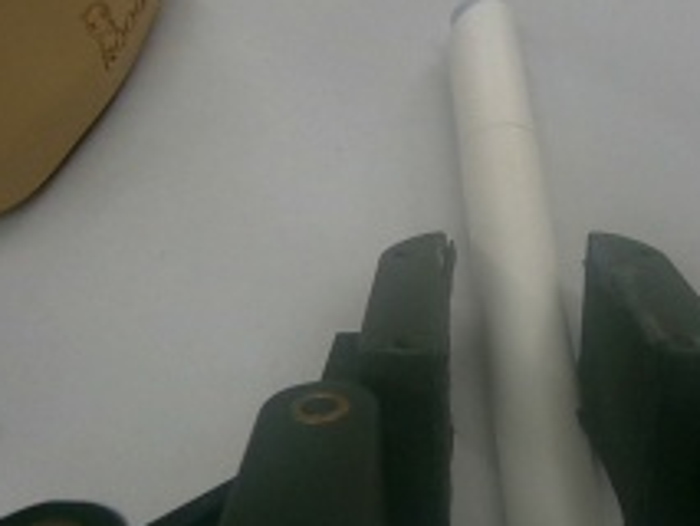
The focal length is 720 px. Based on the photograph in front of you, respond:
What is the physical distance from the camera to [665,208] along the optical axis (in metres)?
0.113

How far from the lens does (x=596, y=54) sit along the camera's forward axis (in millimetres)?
128

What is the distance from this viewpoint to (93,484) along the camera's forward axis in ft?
0.355

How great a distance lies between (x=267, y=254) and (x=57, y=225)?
0.036 m

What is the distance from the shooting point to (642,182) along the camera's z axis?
0.378 ft

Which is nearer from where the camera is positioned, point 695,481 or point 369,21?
point 695,481

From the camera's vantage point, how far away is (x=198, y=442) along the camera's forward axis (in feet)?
0.355

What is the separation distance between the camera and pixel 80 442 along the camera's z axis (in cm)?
11.1

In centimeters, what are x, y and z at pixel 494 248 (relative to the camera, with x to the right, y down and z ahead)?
(2.0, -0.2, 9.7)

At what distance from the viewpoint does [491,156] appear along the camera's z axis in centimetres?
10.7

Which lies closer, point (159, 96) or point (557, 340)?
point (557, 340)

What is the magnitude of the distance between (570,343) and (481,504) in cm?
2.5

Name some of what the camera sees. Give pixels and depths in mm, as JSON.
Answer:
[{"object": "white pen", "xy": [517, 238], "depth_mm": 97}]

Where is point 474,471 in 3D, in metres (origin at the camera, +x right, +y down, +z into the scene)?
(0.017, 0.028, 0.094)

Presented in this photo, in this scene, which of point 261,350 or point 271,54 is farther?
point 271,54

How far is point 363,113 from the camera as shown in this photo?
129 mm
